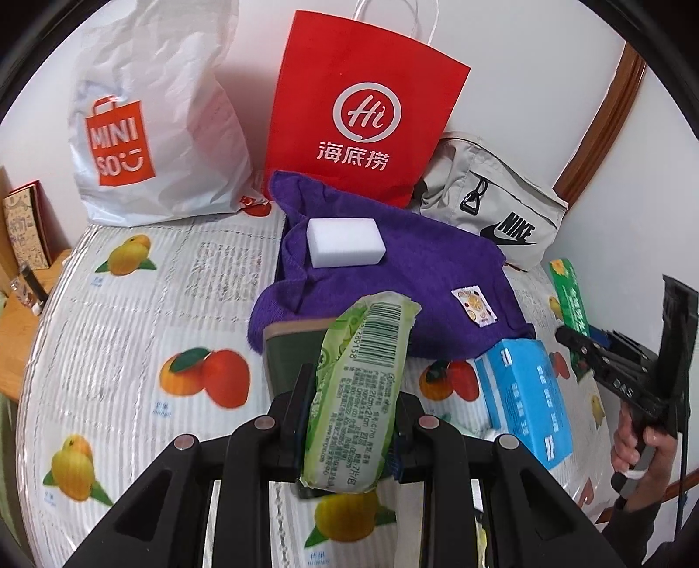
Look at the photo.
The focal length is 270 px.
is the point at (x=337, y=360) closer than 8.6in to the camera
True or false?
True
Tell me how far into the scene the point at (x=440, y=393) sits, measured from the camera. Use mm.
Its depth is about 257mm.
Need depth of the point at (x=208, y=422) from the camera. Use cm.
Looks like 18cm.
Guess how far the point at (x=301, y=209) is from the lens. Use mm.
Approximately 323mm.
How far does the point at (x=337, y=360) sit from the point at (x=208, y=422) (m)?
Around 0.16m, point to point.
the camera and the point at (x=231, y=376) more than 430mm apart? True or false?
False
